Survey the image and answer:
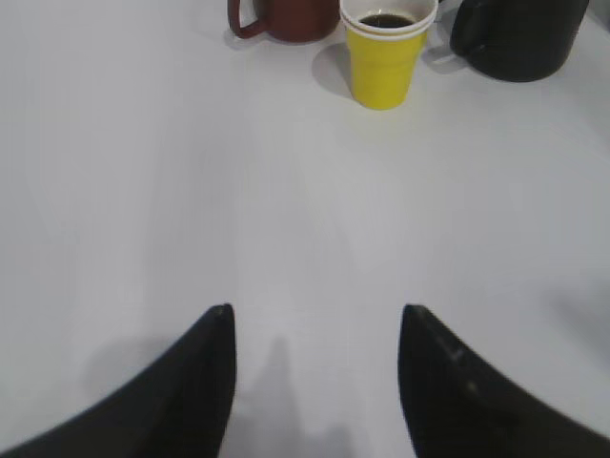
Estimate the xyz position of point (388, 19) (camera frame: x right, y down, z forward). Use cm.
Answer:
(6.7, -15.4, 37.7)

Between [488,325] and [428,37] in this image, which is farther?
[428,37]

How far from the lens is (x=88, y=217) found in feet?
1.124

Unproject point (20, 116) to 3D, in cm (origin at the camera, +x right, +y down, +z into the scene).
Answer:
(-24.7, -8.3, 41.0)

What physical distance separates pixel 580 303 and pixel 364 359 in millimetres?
136

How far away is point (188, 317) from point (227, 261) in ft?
0.144

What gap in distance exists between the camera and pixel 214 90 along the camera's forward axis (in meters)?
0.420

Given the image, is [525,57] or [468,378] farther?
[525,57]

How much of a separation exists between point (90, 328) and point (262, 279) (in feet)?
0.359

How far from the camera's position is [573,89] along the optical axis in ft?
1.298

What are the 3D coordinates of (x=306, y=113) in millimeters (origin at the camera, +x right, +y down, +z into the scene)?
(1, -85, 397)

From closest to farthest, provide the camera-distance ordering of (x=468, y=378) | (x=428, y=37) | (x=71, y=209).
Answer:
(x=468, y=378), (x=71, y=209), (x=428, y=37)

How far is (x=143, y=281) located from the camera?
30.9 centimetres

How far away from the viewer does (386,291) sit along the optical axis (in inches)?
11.66

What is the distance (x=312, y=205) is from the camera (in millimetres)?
338

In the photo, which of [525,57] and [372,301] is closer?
[372,301]

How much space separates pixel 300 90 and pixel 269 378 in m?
0.250

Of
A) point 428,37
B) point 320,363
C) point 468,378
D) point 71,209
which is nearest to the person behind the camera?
point 468,378

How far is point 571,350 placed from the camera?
0.269m

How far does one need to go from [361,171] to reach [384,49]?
0.089 meters

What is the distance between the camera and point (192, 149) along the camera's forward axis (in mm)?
378

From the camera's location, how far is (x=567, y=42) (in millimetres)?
384

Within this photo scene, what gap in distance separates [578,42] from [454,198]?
22.4 cm
